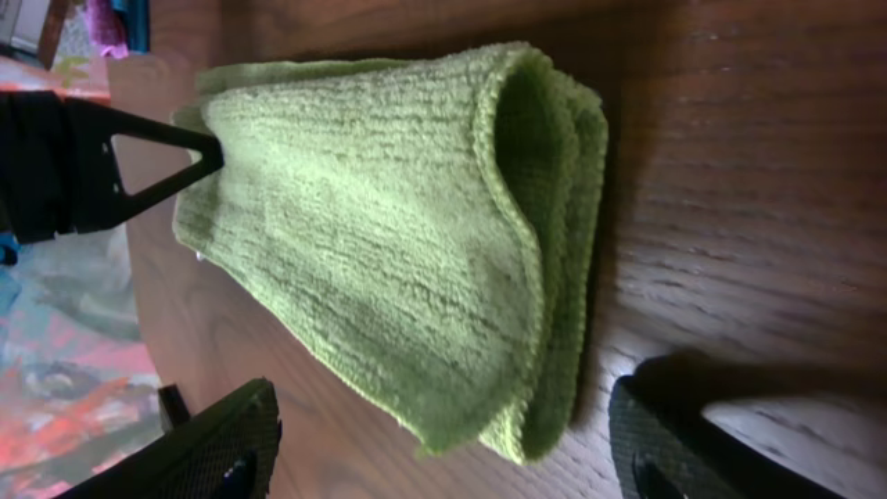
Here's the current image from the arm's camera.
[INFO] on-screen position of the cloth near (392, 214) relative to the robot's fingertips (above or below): above
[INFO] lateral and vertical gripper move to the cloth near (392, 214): 0.014 m to the left, 0.026 m up
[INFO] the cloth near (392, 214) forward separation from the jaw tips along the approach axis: 0.050 m
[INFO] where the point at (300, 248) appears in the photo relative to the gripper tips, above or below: above
